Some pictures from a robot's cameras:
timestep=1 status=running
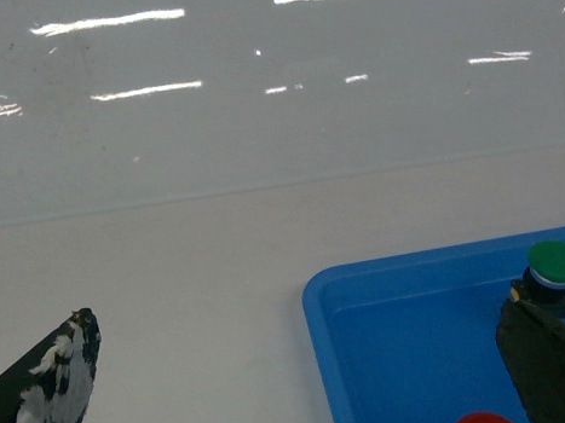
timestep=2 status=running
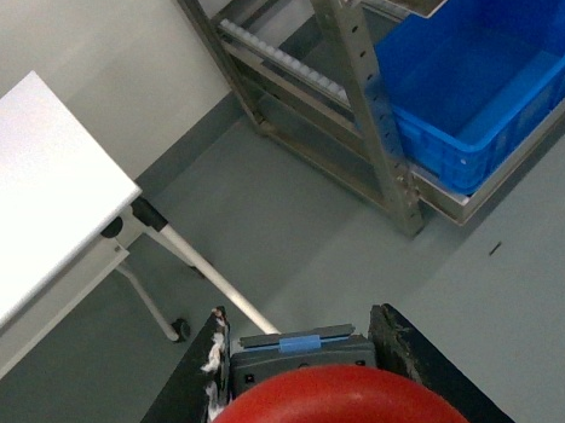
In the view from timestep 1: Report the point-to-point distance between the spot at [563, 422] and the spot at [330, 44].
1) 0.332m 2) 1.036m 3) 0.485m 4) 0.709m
3
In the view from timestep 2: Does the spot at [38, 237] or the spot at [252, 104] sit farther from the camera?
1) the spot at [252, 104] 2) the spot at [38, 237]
1
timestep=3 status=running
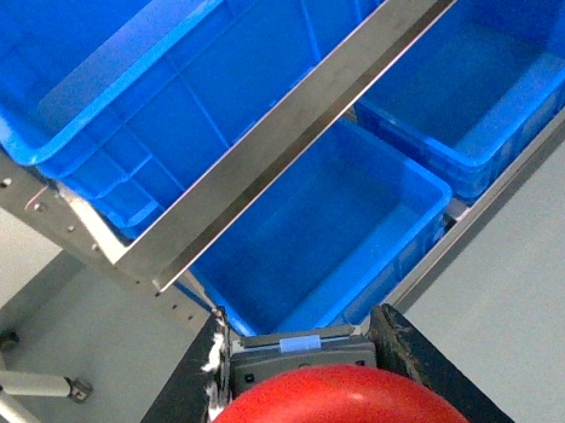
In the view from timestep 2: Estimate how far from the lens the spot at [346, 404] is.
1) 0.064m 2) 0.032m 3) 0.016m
1
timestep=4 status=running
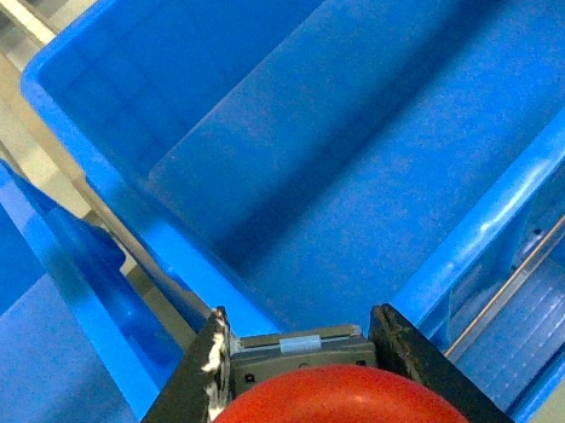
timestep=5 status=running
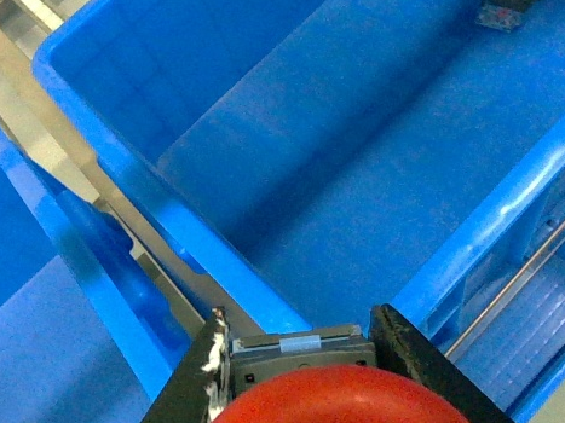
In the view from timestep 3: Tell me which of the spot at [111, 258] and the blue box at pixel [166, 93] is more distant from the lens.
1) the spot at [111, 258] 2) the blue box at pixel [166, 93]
1
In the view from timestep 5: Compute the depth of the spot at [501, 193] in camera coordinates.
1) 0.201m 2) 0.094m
1
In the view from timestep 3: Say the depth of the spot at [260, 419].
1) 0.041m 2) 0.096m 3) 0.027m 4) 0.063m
4
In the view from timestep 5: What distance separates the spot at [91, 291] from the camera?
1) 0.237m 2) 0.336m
1
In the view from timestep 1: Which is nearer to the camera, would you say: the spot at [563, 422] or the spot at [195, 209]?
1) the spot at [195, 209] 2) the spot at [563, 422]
2
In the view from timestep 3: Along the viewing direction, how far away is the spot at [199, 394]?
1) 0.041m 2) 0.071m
2
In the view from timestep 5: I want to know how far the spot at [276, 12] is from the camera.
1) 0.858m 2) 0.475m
2
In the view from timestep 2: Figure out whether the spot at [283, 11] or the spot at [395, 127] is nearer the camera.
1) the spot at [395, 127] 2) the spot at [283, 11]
1
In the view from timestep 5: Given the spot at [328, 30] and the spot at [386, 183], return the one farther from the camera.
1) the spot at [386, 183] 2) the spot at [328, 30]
2
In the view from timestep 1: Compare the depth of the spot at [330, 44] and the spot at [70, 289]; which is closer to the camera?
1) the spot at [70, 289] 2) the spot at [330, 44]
1
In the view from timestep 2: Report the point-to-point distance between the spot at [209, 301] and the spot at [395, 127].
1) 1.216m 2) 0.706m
2
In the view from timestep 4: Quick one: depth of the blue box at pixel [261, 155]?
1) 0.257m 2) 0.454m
2
